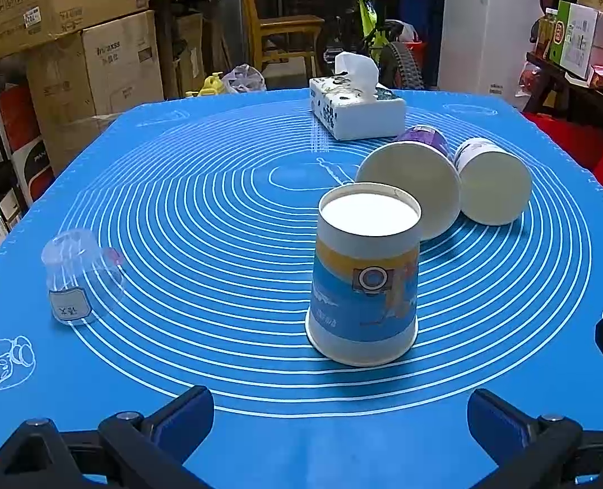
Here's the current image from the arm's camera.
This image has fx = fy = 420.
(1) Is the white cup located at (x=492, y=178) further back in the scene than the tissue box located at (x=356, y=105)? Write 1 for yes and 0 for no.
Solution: 0
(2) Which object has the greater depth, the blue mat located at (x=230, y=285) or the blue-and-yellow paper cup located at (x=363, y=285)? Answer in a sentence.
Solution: Of the blue mat located at (x=230, y=285) and the blue-and-yellow paper cup located at (x=363, y=285), the more distant from the viewpoint is the blue mat.
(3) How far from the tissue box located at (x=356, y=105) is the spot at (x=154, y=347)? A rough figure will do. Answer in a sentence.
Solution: The direct distance between the spot at (x=154, y=347) and the tissue box located at (x=356, y=105) works out to 35 cm.
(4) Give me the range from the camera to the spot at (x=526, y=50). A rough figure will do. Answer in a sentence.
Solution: The spot at (x=526, y=50) has a depth from the camera of 128 cm.
